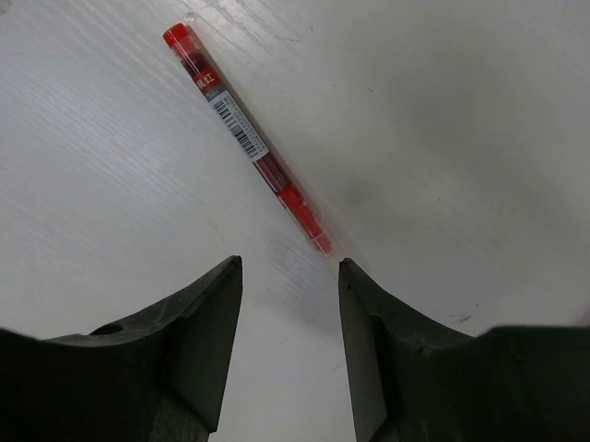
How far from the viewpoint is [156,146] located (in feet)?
0.52

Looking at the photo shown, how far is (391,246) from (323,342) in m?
0.07

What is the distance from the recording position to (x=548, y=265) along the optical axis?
176 millimetres

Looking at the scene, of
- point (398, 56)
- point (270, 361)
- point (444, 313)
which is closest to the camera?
point (398, 56)

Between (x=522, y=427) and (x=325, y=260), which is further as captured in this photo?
(x=325, y=260)

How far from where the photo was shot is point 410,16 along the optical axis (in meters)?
0.13

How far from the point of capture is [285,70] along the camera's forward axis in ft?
0.46

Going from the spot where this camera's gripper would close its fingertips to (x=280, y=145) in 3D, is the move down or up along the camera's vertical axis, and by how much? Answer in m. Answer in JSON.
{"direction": "up", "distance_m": 0.050}

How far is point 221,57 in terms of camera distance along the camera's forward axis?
0.458 feet

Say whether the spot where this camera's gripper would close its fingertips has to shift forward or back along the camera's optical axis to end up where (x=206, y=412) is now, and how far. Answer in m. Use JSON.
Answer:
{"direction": "back", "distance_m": 0.054}

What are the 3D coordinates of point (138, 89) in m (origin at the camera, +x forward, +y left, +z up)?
(0.146, 0.067, 0.053)

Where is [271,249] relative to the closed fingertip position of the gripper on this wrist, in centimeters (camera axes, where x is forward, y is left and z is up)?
(2.9, 1.0, 0.4)

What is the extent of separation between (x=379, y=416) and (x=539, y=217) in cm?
14.1

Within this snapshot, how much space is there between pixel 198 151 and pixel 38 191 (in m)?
0.08

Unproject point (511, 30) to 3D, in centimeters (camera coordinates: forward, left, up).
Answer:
(13.1, -7.6, 6.9)

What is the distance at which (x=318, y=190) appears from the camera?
16.3 centimetres

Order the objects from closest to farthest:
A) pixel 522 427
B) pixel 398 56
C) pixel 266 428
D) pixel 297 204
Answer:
1. pixel 522 427
2. pixel 398 56
3. pixel 297 204
4. pixel 266 428

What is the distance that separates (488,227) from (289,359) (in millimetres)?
131

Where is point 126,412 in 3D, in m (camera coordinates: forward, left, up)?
(0.058, 0.029, -0.032)

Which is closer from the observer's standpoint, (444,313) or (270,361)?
(444,313)

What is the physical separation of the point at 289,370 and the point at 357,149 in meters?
0.14

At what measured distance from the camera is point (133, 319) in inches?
3.25

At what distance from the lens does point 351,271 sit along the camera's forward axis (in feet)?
0.40

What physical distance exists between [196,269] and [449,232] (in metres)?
0.13

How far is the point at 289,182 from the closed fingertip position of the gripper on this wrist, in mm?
36

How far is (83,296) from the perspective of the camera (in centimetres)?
19.7

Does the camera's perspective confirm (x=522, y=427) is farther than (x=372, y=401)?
No
